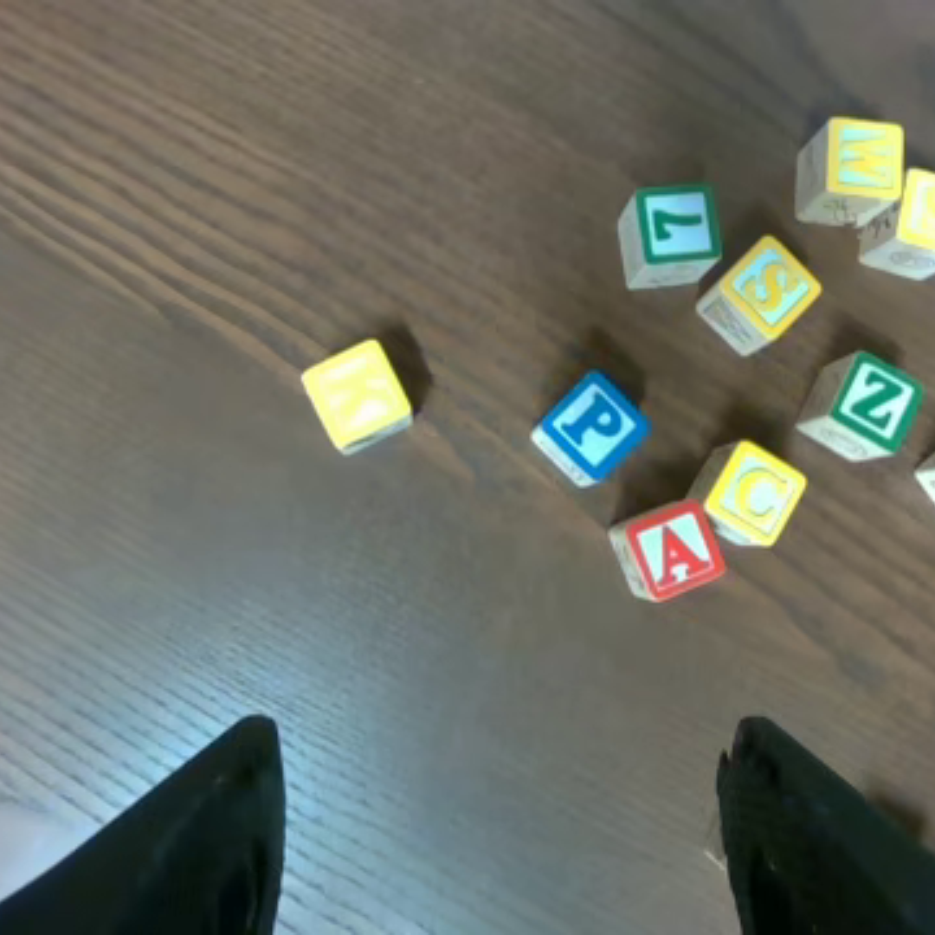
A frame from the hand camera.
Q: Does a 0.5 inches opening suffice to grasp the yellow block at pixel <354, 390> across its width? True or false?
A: False
